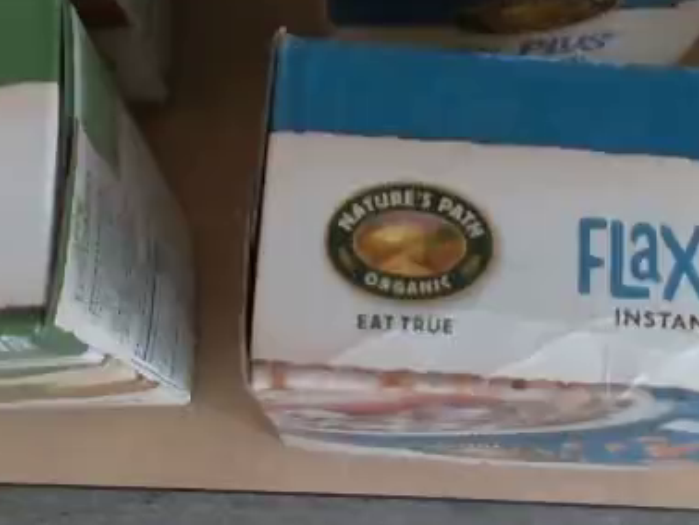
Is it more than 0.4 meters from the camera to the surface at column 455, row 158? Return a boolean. false
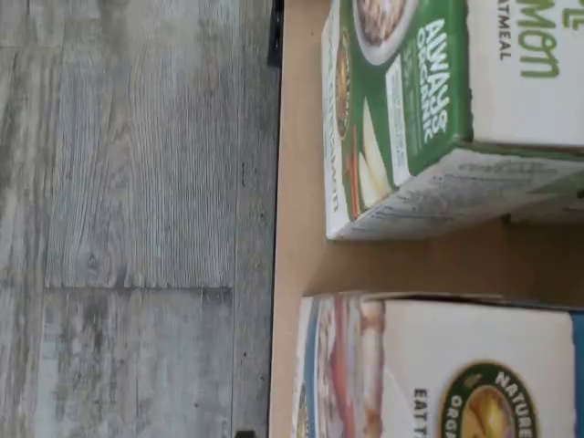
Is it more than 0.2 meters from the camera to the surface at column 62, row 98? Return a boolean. true
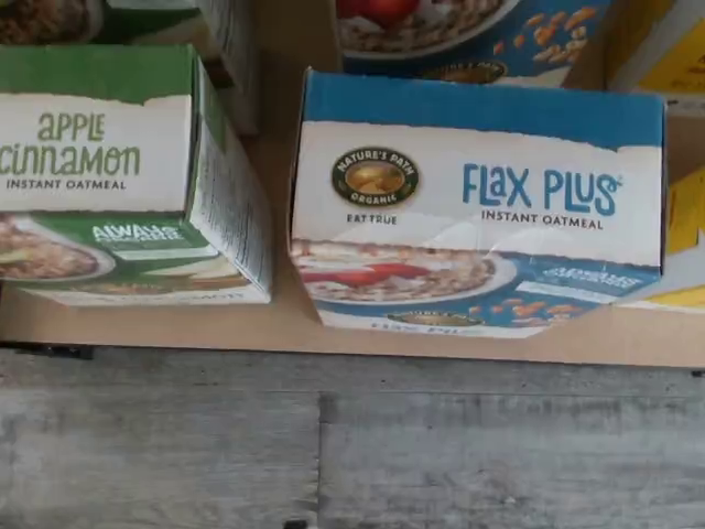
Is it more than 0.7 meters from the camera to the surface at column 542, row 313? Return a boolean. false
